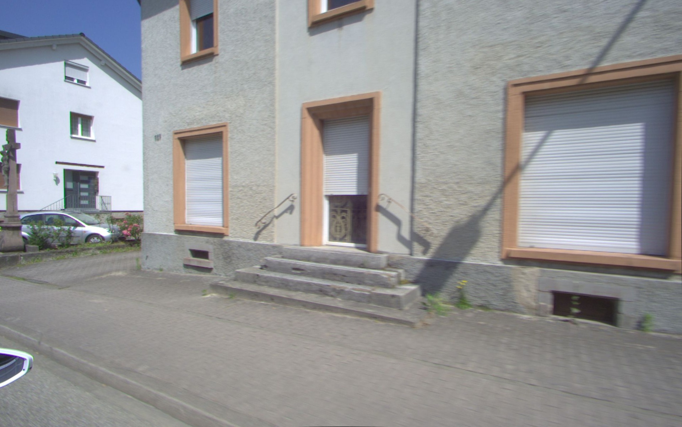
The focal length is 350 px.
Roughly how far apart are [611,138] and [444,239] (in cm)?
229

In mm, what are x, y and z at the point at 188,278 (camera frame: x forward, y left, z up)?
(7369, 3242, -1181)

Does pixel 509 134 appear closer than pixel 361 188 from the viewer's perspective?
Yes

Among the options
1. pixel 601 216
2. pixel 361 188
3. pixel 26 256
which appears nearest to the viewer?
pixel 601 216

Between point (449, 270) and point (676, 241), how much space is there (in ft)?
8.00

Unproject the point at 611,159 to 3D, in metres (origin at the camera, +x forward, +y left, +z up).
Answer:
(4.20, -3.26, 0.69)

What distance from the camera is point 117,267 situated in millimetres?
9485

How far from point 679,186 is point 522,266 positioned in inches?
69.2

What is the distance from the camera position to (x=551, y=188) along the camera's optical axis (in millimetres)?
4543

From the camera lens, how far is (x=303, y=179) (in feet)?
20.6

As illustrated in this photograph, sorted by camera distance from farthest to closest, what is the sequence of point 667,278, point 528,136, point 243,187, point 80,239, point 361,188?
point 80,239 > point 243,187 > point 361,188 > point 528,136 > point 667,278

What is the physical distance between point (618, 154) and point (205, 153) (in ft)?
24.4

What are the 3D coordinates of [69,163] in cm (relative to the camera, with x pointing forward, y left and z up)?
(1852, 1445, 288)

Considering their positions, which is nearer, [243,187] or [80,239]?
[243,187]

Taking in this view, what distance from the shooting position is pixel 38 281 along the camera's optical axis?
26.0 feet

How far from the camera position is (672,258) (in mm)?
3858

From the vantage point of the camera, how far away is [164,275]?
7814 mm

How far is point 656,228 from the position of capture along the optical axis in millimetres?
4023

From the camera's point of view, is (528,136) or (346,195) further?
(346,195)

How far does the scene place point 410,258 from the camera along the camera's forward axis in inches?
206

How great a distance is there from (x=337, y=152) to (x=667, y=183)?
14.8 ft

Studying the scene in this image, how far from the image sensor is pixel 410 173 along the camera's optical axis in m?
5.34

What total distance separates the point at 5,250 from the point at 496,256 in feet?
43.6
